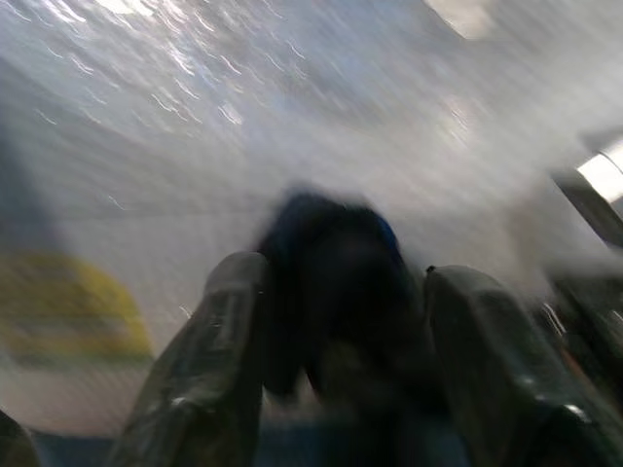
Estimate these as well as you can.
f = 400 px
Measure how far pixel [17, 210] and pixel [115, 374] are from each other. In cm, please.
13 cm.

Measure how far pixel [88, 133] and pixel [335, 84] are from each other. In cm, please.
11 cm.

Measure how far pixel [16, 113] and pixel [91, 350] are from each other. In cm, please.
15 cm.

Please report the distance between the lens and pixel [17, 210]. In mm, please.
186 mm.

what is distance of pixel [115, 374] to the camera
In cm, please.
26 cm.

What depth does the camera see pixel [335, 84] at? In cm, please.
17 cm.

